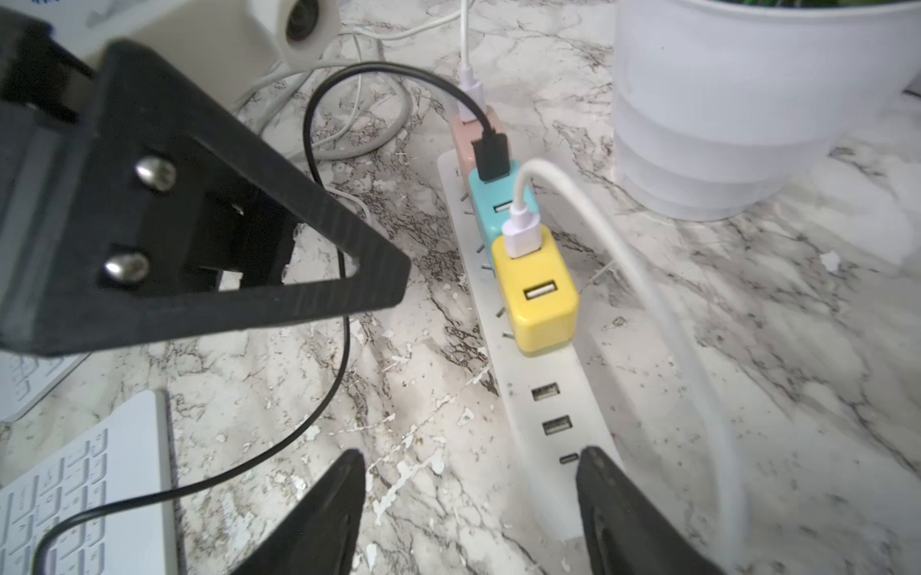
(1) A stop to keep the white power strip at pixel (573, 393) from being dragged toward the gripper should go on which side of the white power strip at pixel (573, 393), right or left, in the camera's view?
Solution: left
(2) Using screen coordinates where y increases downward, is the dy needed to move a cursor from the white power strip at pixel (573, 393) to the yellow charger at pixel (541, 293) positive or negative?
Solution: negative
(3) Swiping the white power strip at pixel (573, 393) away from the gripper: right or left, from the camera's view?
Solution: right
